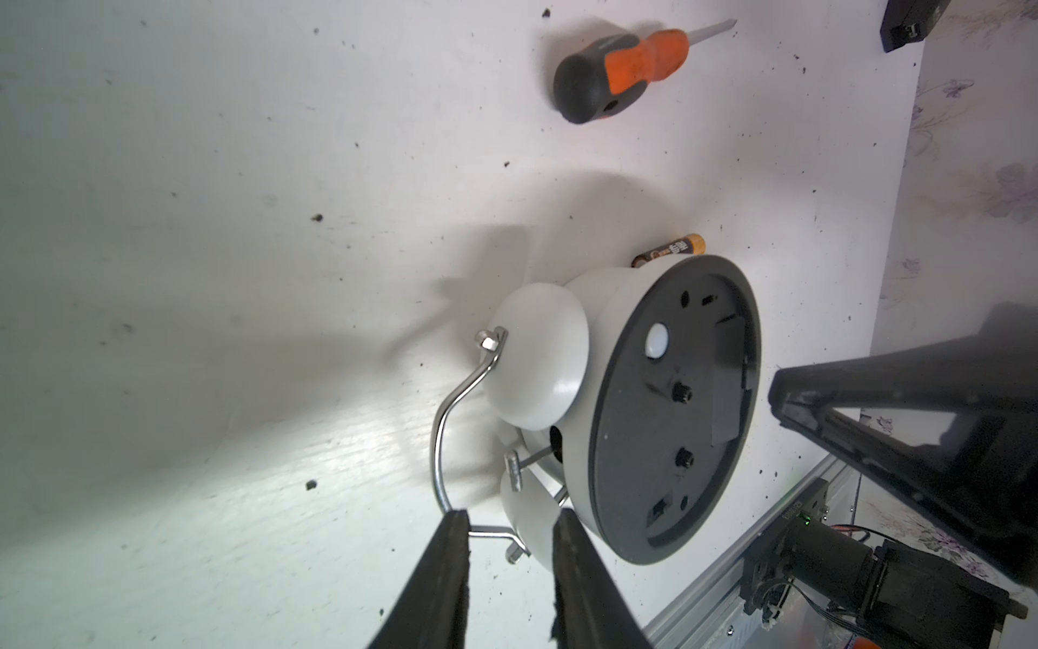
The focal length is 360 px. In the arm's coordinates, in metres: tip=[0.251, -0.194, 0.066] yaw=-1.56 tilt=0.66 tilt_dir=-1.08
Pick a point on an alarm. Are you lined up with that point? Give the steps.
Alarm: pixel (663, 422)
Where the gripper would land, going straight down: (428, 435)
Gap right in the image ≈ 0.073 m
Gap up in the image ≈ 0.005 m
Image right, in the arm's axes = (cos(yaw), sin(yaw)) = (cos(-1.56), sin(-1.56)) = (0.011, -1.000)
Image up, in the arm's axes = (-sin(yaw), cos(yaw)) = (1.000, 0.011)
Move = gap right × image right + gap up × image up = 0.073 × (0.011, -1.000) + 0.005 × (1.000, 0.011) = (0.006, -0.073) m
New position = tip + move = (0.251, -0.194) + (0.006, -0.073) = (0.257, -0.267) m
Distance to move = √(0.006² + (-0.073)²) = 0.073 m
Lined up (within 0.02 m)? 0.073 ≥ 0.02, so no
